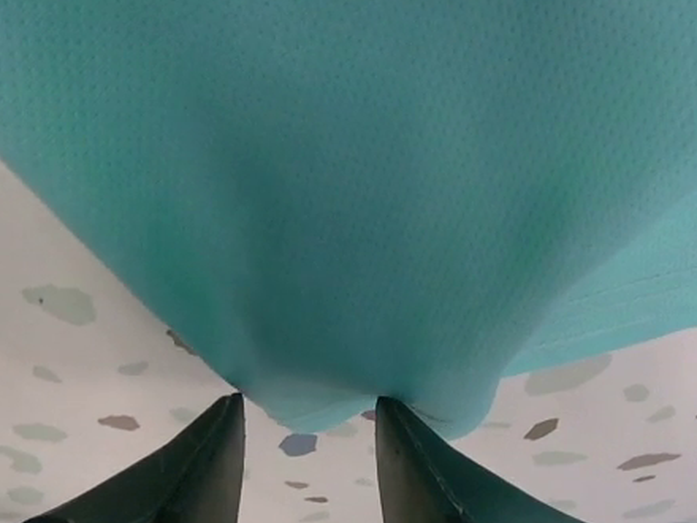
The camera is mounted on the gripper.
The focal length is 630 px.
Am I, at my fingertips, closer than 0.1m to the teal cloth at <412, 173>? yes
